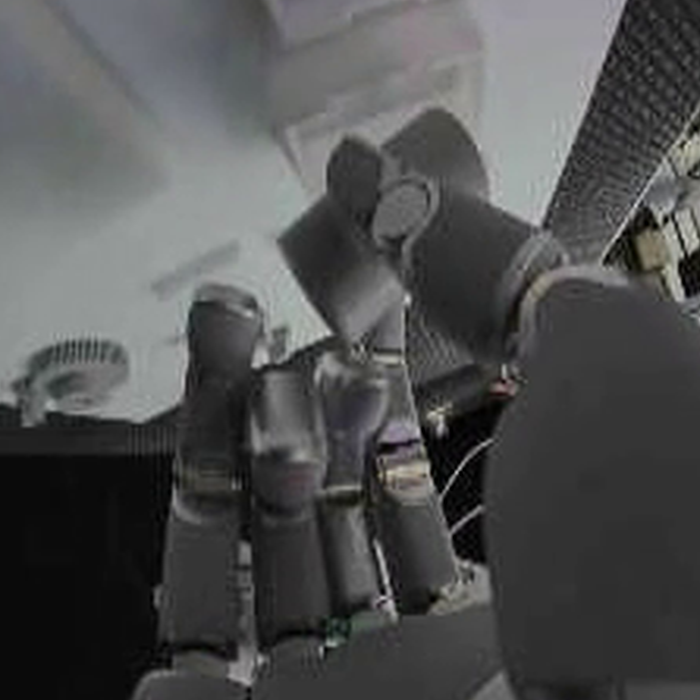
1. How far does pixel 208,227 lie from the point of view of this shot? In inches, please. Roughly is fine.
approximately 7 inches
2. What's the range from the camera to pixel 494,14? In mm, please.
approximately 117 millimetres
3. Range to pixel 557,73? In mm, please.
approximately 145 millimetres
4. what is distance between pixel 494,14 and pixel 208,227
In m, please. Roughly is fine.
approximately 0.13 metres
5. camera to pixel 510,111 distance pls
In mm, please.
approximately 162 millimetres
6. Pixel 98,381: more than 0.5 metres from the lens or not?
no
